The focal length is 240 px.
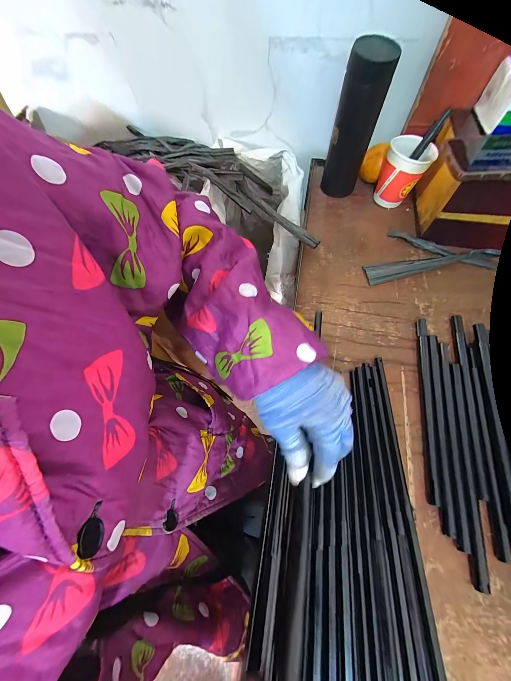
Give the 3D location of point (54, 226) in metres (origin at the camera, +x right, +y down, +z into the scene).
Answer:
(-0.112, -0.063, 0.135)

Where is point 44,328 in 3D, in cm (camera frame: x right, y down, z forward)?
(-11.6, -0.7, 13.3)

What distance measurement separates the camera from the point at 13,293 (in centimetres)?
12.2

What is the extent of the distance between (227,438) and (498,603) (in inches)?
12.50

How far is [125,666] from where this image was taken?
221 mm

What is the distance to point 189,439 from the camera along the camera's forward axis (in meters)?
0.299

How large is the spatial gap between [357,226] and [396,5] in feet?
1.168

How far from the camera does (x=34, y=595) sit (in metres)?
0.121

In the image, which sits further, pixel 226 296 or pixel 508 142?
pixel 508 142

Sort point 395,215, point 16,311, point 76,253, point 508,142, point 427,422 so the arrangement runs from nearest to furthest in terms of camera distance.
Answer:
point 16,311
point 76,253
point 427,422
point 508,142
point 395,215

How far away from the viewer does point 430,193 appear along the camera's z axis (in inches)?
16.49

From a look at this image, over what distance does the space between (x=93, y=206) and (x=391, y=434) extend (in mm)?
369

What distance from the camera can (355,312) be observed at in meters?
0.367

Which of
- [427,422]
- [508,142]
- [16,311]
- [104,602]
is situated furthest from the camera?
[508,142]

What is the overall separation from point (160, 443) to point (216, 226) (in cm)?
24.2

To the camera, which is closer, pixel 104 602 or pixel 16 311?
pixel 16 311

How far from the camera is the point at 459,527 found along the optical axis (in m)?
0.250

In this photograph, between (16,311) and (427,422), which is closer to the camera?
(16,311)

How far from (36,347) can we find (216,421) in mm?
240

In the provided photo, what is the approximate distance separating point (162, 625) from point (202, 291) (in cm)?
34.3

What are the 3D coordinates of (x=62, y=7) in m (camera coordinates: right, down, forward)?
(-0.295, -0.511, 0.372)

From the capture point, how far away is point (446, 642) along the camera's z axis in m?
0.221

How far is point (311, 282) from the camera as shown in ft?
1.278
